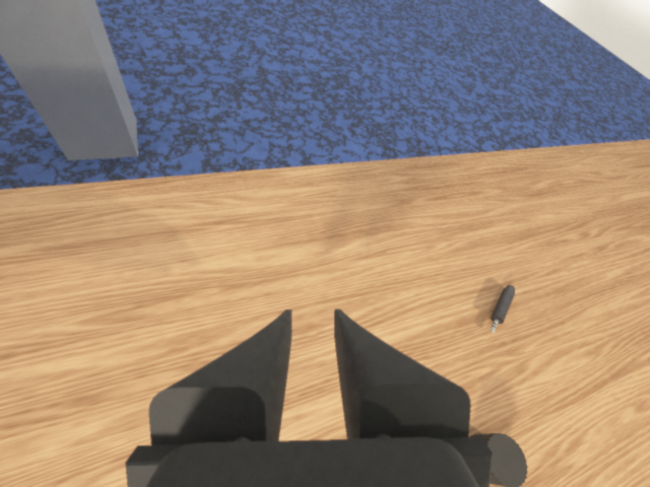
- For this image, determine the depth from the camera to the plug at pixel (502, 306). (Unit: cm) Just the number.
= 25.7
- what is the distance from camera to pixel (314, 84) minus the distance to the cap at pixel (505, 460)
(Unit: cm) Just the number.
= 160.2
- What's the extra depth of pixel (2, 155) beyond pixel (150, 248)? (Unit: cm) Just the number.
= 86.2
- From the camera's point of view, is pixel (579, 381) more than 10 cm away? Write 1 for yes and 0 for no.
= 1
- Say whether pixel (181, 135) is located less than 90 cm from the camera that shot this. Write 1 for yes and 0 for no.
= 0
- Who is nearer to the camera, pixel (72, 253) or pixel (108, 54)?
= pixel (72, 253)
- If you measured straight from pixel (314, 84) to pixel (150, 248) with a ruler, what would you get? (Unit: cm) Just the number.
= 181.8
